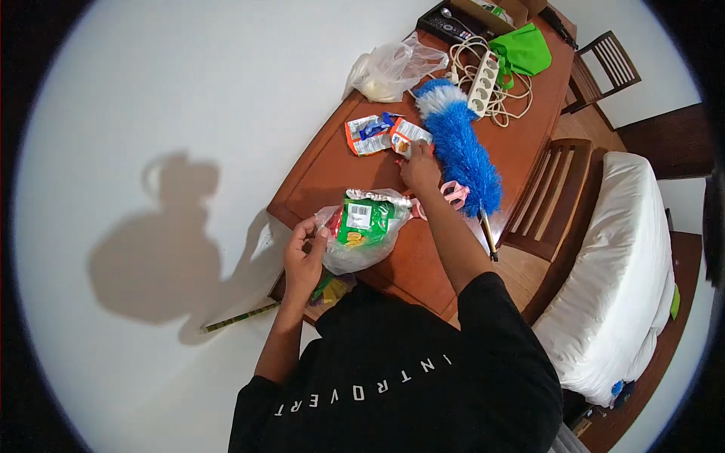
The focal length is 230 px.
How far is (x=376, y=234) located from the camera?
0.44m

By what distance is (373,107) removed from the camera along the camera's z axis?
566 millimetres

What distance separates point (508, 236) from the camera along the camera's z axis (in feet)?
1.88

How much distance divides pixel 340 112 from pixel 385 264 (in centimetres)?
42.7

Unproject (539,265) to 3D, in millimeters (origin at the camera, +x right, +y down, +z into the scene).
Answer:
(1214, 262, 1289)

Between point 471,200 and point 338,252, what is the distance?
357mm

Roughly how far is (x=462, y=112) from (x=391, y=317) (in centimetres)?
55.8

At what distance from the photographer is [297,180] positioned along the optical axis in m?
0.58

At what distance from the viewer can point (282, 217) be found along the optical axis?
57.8 centimetres

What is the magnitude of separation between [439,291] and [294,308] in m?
0.40

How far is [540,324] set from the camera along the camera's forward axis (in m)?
1.10

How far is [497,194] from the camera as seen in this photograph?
0.53 metres

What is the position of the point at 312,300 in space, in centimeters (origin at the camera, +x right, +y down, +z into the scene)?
(-32.3, 42.9, 129.9)

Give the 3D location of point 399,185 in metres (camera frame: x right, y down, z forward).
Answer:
(0.083, -0.111, 0.589)

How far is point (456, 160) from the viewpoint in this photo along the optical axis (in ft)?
1.73

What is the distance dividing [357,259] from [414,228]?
0.712ft

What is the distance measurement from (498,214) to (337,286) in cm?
100.6

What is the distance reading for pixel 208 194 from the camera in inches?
13.15
